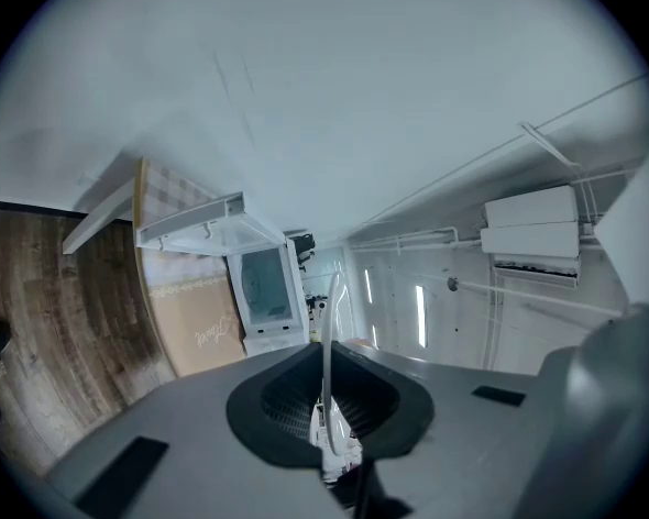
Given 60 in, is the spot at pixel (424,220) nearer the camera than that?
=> no
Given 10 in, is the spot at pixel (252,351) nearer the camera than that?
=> no
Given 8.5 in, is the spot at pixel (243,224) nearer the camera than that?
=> no
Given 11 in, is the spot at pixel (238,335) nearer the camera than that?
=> no
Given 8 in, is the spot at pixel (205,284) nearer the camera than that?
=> no
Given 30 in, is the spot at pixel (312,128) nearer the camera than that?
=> yes
